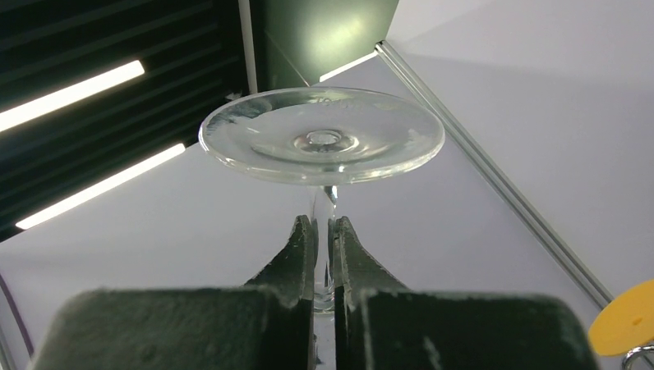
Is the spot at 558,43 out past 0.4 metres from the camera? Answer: Yes
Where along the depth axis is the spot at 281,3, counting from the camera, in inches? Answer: The spot at 281,3 sits about 68.2 inches away.
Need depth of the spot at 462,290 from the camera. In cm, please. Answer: 74.7 centimetres from the camera.
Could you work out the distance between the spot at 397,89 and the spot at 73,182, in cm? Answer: 231.1 centimetres or so.
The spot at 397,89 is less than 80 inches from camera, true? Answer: Yes
